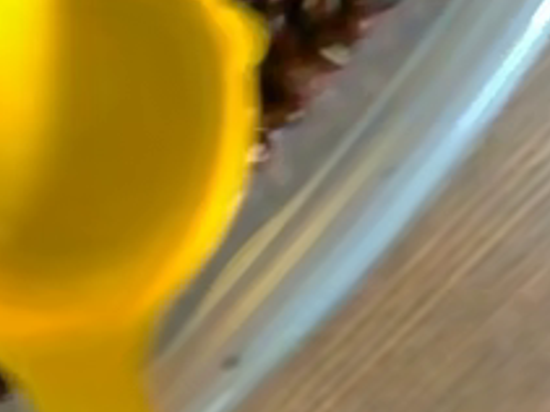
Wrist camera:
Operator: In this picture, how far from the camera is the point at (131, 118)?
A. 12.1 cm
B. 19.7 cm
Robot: A
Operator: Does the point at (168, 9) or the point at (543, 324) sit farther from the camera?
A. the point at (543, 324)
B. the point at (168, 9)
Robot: A
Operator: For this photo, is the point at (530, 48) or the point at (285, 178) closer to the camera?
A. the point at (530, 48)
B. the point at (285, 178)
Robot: A
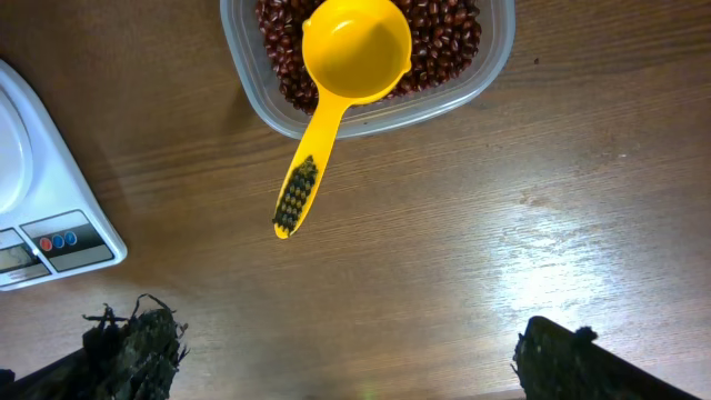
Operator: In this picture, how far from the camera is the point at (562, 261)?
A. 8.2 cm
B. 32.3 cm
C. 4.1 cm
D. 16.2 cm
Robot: B
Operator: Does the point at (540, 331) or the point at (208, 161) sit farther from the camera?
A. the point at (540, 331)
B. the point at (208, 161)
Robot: B
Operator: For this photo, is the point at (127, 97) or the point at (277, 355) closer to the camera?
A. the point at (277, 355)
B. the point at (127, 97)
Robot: B
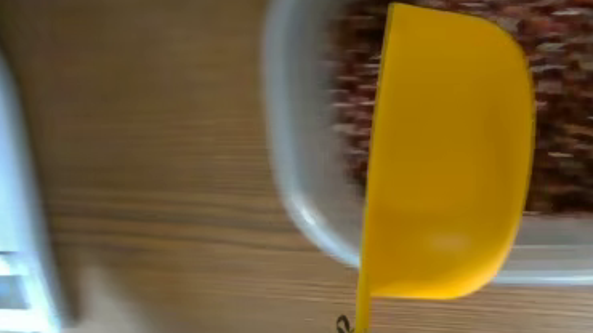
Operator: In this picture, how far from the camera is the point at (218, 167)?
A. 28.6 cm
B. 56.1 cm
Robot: A
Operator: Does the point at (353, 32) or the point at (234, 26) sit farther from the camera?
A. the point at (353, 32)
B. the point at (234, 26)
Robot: B
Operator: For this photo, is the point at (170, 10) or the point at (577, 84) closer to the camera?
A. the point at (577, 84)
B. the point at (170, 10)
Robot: A
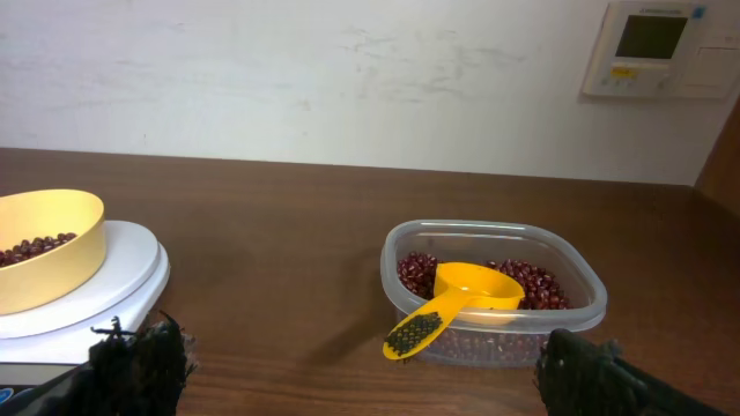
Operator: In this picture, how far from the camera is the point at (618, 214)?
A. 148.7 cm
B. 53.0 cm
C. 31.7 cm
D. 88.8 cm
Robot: B
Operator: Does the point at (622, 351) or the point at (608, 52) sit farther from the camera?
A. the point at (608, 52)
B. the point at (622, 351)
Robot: A
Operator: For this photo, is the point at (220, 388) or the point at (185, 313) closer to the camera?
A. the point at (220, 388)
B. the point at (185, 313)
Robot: A
